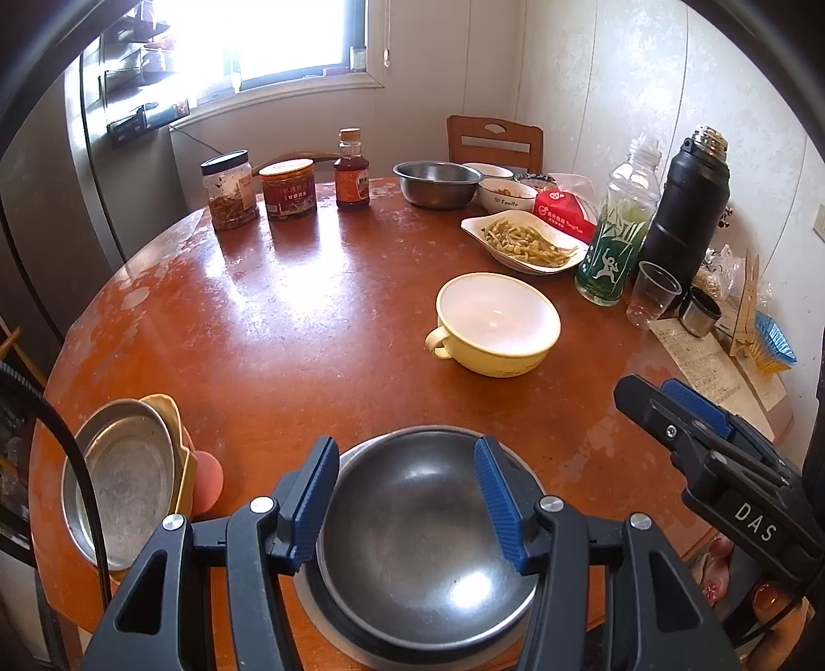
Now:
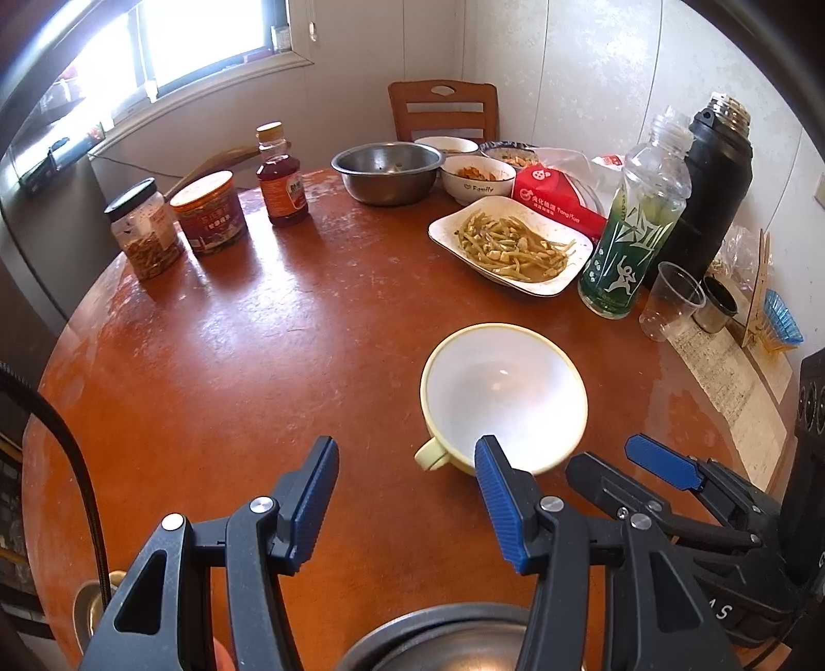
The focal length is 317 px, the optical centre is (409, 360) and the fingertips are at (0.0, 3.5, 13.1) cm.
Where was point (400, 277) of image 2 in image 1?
[435, 253]
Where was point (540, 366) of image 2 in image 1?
[527, 309]
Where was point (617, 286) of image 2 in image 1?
[603, 274]
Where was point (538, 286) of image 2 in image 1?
[538, 267]
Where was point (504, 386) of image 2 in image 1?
[498, 325]
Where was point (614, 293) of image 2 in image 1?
[600, 280]
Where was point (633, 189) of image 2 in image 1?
[613, 195]
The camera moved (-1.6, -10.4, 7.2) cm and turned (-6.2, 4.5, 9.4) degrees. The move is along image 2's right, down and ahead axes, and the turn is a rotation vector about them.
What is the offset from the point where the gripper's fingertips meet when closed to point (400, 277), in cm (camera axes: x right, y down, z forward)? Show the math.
Same point in image 1: (435, 253)
Lens distortion: too large to triangulate
Depth ≈ 32.8 cm
Right of the camera = (x - centre x) · depth / focal length = (400 - 409) · 32.8 / 317 = -0.9 cm
Down from the camera = (y - centre y) · depth / focal length = (277 - 360) · 32.8 / 317 = -8.6 cm
Offset = (right, down, depth) - fingertips = (-0.9, -8.6, 32.8) - (0.0, 3.5, 13.1) = (-0.9, -12.1, 19.7) cm
Between the fingers? no
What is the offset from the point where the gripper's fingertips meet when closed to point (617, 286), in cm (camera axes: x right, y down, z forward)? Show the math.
Same point in image 1: (603, 274)
Lens distortion: too large to triangulate
Depth ≈ 25.8 cm
Right of the camera ≈ 20.5 cm
Down from the camera ≈ -7.3 cm
Offset = (right, down, depth) - fingertips = (20.5, -7.3, 25.8) - (0.0, 3.5, 13.1) = (20.5, -10.8, 12.7) cm
Between the fingers? no
